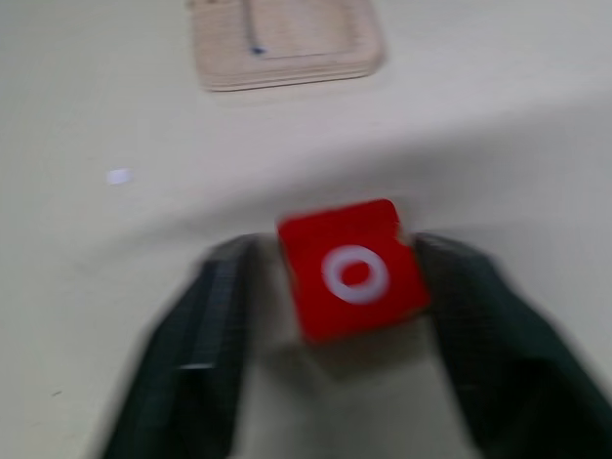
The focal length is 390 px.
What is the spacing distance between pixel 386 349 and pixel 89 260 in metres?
0.082

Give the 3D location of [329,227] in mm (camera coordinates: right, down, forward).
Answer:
(6, -1, 101)

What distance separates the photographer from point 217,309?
0.238ft

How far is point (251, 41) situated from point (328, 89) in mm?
31

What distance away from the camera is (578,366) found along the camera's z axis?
0.064m

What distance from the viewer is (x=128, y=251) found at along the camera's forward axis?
0.103 meters

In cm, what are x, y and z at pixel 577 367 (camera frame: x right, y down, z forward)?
(4.5, 2.3, 6.3)

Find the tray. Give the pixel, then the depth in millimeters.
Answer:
(281, 38), 129 millimeters

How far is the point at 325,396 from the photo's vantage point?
91 millimetres

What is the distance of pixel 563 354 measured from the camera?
64mm

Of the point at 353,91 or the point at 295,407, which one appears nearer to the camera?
the point at 295,407

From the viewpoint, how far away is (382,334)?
0.099 m

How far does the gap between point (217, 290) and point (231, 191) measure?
4.1 centimetres

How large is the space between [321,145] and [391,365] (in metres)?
0.067

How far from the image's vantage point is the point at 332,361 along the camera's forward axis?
9.6 centimetres

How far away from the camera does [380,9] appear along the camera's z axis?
5.52 inches

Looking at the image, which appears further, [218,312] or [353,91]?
[353,91]
